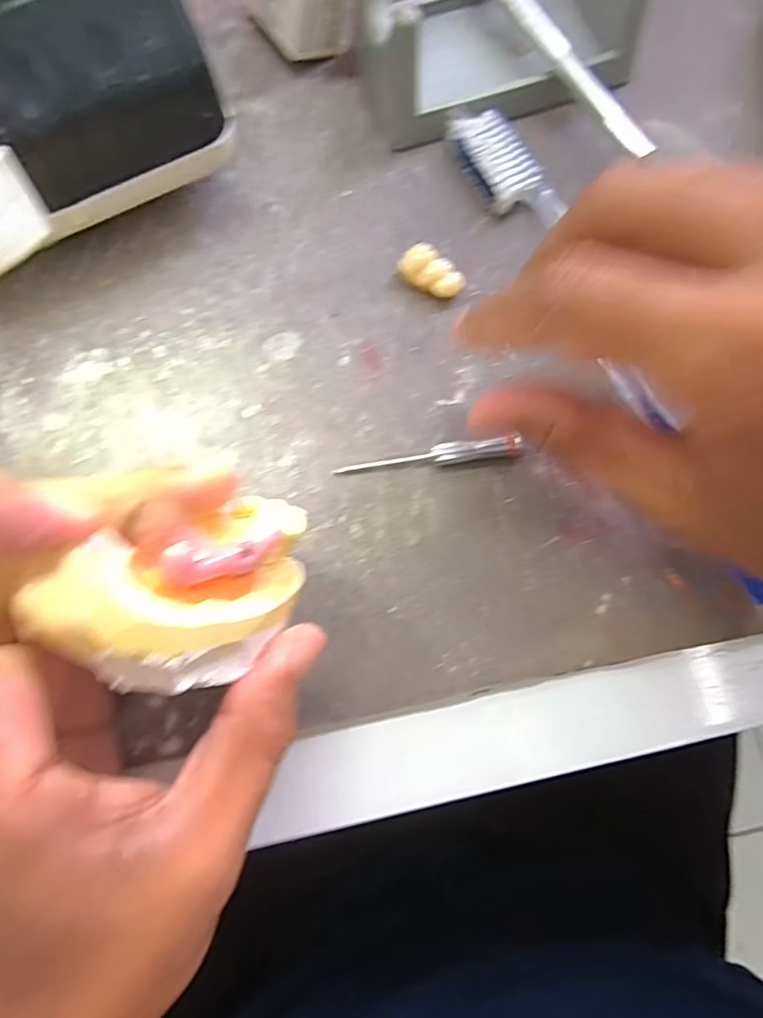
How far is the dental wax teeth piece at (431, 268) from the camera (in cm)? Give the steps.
Edge pixels: (403, 252), (456, 297)
Physical size ≈ 2.4 cm
Apparent size = √((456 - 403)² + (297 - 252)²) = 70 px
Focal length ≈ 600 px
Distance = focal length × physical size / apparent size = 600 × 2.4 / 70 = 20.6 cm
